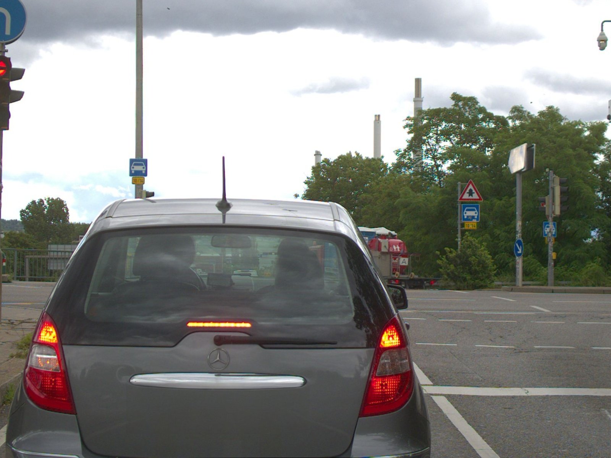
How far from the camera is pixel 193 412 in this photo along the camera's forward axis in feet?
16.6

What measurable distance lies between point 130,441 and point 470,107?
7187cm

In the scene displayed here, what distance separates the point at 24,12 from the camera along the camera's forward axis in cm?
1533

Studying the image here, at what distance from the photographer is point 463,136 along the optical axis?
239 ft

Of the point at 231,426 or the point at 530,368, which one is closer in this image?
the point at 231,426

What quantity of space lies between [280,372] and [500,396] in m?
6.42

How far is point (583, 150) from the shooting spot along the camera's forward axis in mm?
53956

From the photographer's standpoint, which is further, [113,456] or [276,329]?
[276,329]

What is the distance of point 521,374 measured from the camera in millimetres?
12745

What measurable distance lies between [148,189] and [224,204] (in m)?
40.4

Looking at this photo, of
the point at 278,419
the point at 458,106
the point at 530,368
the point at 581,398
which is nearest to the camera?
the point at 278,419

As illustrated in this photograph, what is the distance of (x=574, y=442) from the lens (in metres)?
9.02

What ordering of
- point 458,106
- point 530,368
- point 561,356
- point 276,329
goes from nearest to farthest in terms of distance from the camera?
point 276,329 < point 530,368 < point 561,356 < point 458,106

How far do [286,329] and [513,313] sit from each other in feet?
53.1

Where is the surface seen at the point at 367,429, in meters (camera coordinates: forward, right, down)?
(5.13, 0.24, 0.78)

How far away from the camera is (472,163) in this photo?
6168cm

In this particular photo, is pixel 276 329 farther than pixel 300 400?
Yes

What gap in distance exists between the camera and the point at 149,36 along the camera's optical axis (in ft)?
152

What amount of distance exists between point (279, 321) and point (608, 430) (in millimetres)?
5109

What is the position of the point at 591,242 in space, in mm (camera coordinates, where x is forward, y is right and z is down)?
(53789, 11726, 552)

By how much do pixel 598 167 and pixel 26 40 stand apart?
4086 centimetres

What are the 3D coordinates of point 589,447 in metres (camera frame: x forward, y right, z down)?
(8.68, 1.88, 1.44)

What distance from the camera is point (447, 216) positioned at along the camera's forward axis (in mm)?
61622
